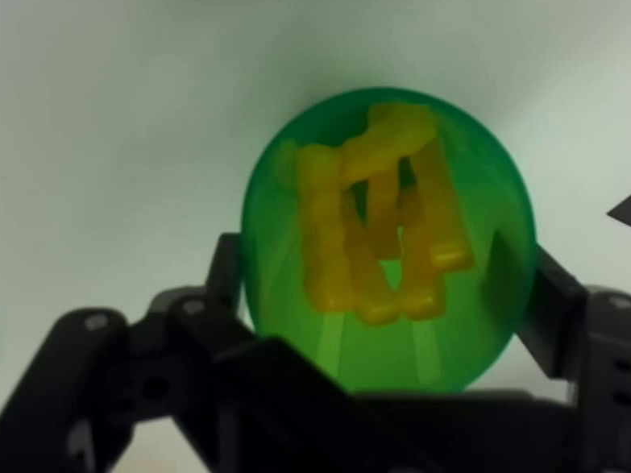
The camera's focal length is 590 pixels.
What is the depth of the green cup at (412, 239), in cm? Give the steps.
Real size ≈ 7.4 cm
Edge pixels: (242, 239), (535, 239)
Apparent size = 535 − 242 = 293 px
Depth = focal length × real size / apparent size = 590 × 7.4 / 293 = 14.9 cm
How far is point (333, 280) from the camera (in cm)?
15.8
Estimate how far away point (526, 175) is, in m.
0.203
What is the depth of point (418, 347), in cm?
15.8
